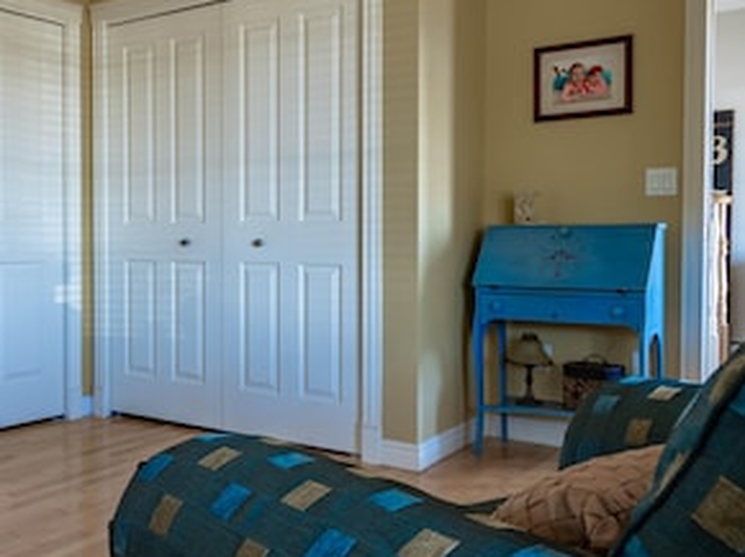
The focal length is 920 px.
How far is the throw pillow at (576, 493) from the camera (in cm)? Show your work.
Opposite edges: (491, 515), (658, 464)
Actual size ≈ 16.2 cm
Size in the image = √((658 − 491)² + (515 − 464)²) = 175 px
Distance from the camera = focal length × actual size / size in the image = 920 × 16.2 / 175 = 85.2 cm
